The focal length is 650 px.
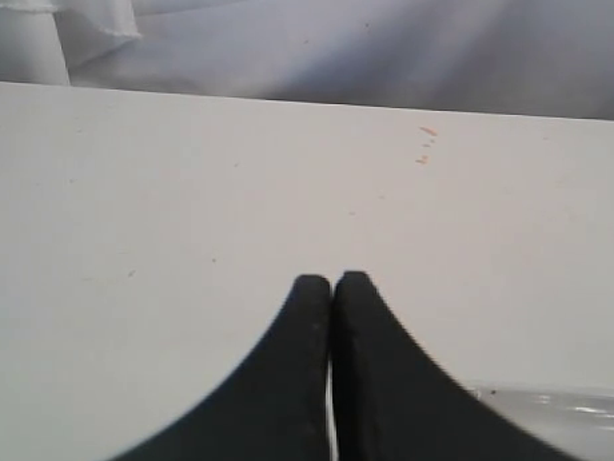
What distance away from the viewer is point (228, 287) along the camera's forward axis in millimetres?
439

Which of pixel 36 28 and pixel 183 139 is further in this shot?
pixel 36 28

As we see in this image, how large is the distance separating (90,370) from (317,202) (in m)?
0.22

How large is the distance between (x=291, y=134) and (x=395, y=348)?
1.807 ft

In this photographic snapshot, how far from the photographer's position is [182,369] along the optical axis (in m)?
0.38

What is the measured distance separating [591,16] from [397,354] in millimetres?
785

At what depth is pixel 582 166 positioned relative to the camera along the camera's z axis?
58.8 cm

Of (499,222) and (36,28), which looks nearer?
(499,222)

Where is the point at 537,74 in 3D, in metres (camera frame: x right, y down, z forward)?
(0.288, -0.195, 0.801)

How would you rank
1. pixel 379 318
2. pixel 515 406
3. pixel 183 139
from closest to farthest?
pixel 379 318 < pixel 515 406 < pixel 183 139

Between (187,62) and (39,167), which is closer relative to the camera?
(39,167)

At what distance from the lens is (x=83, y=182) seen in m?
0.55

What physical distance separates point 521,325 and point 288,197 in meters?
0.21

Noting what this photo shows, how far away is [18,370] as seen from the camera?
37.9 centimetres

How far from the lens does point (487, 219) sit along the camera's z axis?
1.680ft

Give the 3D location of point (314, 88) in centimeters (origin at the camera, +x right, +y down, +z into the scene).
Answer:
(0.9, -18.4, 84.1)

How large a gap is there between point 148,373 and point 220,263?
103mm

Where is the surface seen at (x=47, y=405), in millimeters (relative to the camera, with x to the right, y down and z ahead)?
(-135, 90, 359)

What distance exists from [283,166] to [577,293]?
0.864 ft

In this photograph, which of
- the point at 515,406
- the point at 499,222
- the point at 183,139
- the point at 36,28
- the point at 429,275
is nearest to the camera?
the point at 515,406

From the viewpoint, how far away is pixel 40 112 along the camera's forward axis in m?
0.66

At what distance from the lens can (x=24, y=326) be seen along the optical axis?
0.41m

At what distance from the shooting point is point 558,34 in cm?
77.1
